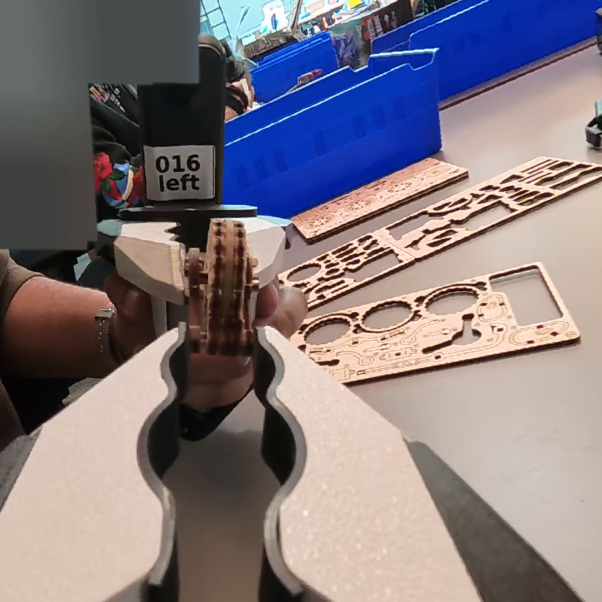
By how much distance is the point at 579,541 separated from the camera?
0.661ft

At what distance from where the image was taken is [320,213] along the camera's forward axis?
0.625 m

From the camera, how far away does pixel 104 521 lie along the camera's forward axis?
0.071 metres

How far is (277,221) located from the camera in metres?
0.256

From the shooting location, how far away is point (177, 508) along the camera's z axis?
275mm

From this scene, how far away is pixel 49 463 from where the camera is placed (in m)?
0.080
